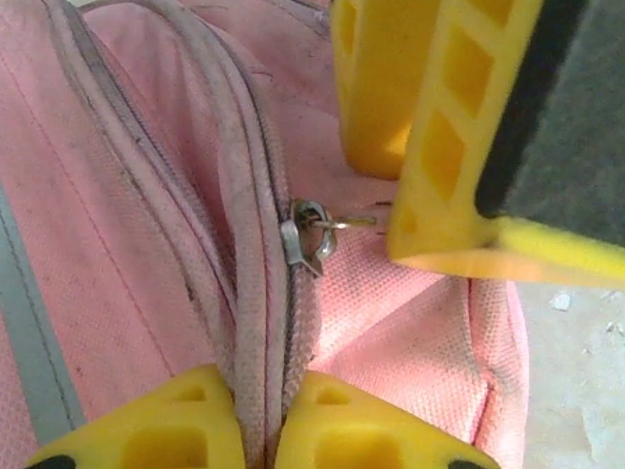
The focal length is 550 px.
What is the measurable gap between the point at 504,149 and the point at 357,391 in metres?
0.046

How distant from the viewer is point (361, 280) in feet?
0.318

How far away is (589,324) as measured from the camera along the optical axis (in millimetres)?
214

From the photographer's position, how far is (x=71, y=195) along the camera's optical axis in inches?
4.89

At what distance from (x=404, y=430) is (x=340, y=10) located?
7.9 cm

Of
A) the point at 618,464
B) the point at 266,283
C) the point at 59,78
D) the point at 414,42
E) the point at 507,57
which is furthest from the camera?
the point at 618,464

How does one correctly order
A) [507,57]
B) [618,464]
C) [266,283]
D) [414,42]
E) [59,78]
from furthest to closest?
[618,464]
[59,78]
[414,42]
[266,283]
[507,57]

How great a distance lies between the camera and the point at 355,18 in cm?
10.7

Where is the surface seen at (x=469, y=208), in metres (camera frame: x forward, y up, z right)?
(0.064, 0.003, 0.018)

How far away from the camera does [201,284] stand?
8.5cm

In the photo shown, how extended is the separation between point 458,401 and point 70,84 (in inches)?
4.44

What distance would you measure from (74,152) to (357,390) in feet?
0.287

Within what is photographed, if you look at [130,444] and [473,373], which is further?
[473,373]

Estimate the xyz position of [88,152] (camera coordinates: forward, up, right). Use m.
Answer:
(0.124, 0.019, -0.053)

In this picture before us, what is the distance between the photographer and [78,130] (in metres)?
0.127

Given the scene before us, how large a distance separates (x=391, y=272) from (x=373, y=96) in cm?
3.4

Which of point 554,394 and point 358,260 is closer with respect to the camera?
point 358,260

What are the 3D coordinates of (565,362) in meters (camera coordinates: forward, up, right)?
(0.209, -0.046, 0.090)

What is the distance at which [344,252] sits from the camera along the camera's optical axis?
9.7cm

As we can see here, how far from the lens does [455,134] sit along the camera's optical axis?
0.071 meters

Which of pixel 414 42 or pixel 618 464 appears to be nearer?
pixel 414 42

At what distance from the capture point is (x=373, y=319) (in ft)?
0.330
